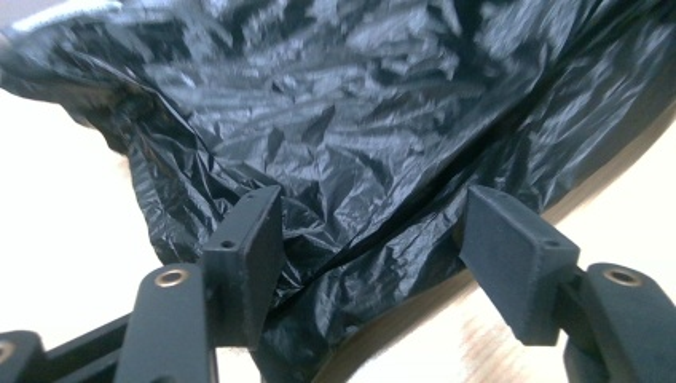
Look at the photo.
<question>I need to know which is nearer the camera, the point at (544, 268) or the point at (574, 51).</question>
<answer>Should be the point at (544, 268).</answer>
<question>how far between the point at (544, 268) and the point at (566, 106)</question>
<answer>Estimated: 0.072 meters.</answer>
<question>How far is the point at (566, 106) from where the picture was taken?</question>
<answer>Roughly 0.114 meters.</answer>
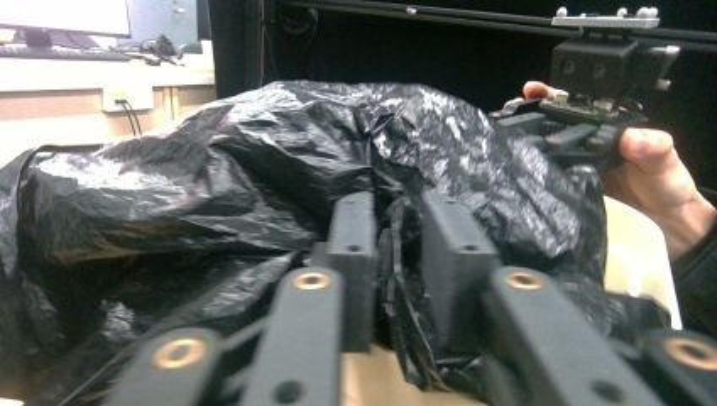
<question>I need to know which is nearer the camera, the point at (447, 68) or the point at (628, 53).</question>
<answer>Should be the point at (628, 53).</answer>
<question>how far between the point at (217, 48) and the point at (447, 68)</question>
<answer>Estimated: 0.837 meters.</answer>
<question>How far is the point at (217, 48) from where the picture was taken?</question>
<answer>Roughly 1.348 meters.</answer>
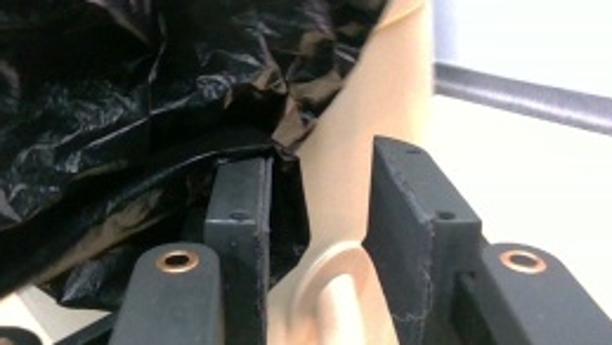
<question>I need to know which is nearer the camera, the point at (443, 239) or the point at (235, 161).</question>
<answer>Should be the point at (443, 239).</answer>
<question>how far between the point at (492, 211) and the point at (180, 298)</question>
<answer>Estimated: 0.470 meters.</answer>
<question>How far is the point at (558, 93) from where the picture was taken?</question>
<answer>Roughly 1.741 meters.</answer>
